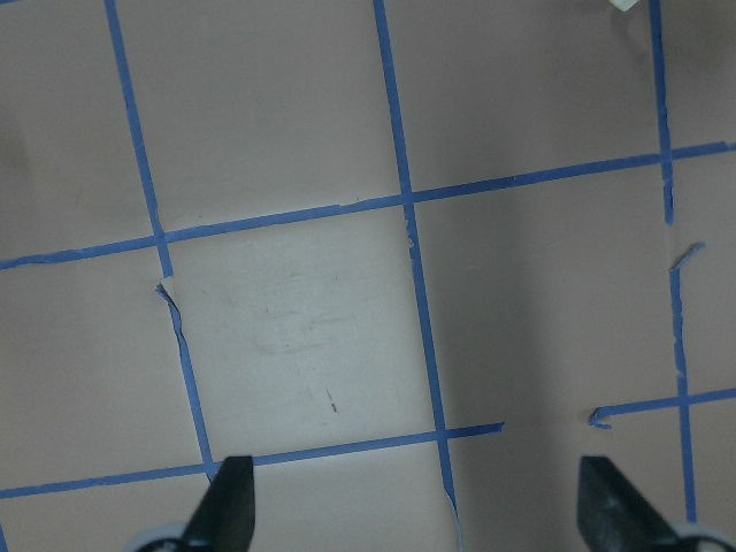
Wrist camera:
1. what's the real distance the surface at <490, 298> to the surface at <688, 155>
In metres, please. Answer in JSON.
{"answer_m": 0.221}
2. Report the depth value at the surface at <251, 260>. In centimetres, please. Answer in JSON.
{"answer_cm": 51.4}
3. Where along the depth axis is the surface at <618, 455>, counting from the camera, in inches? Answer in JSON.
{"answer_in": 21.1}
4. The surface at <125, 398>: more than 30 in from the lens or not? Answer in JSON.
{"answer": false}
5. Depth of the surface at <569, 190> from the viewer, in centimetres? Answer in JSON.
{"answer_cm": 49.5}
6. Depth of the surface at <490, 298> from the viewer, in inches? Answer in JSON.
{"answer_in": 20.2}
